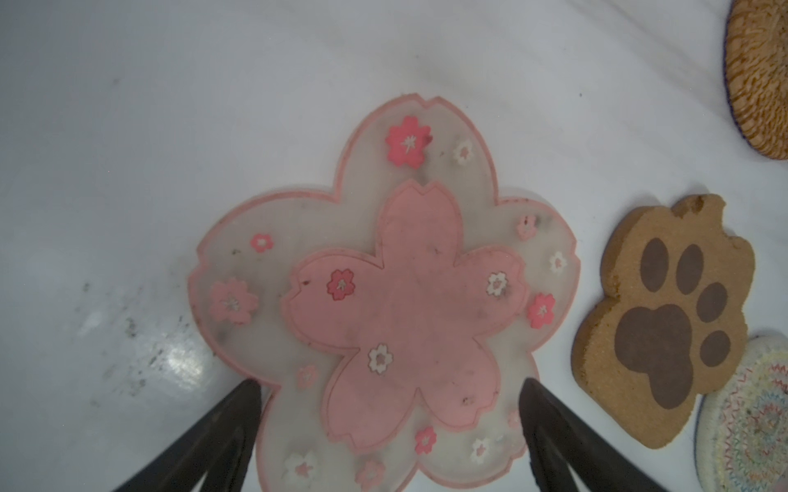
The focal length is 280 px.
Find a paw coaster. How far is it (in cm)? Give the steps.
Location: (660, 340)
Edge pixels: (629, 433), (709, 194)
Size in the image = sqrt((709 - 629)^2 + (433 - 194)^2) = 252 px
Actual size ≈ 12.2 cm
Distance = focal length * actual size / size in the image = 280 * 12.2 / 252 = 13.6 cm
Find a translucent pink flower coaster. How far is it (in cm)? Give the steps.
Location: (381, 296)
Edge pixels: (263, 414), (555, 211)
Size in the image = sqrt((555 - 263)^2 + (414 - 211)^2) = 356 px
Actual size ≈ 14.1 cm
Distance = focal length * actual size / size in the image = 280 * 14.1 / 356 = 11.1 cm
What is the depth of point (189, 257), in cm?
8.9
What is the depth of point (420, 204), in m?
0.108
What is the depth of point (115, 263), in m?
0.084
